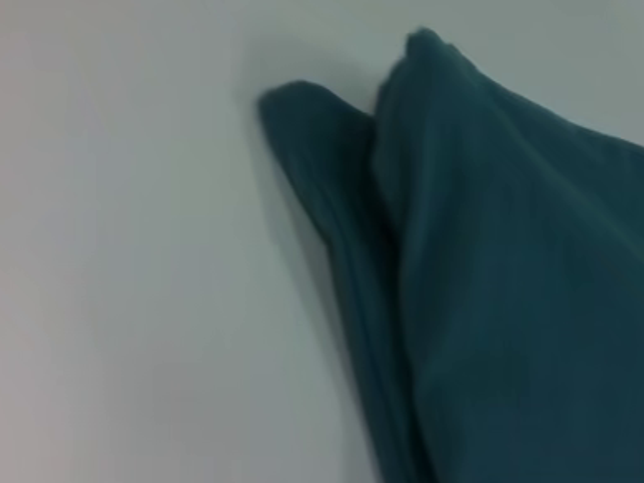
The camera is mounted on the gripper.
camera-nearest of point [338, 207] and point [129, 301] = point [129, 301]
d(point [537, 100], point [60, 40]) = 21.3 centimeters
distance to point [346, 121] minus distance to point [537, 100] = -10.3 centimeters
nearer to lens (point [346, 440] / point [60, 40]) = point [346, 440]
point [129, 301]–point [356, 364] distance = 6.0 centimeters
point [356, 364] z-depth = 25.2 centimeters
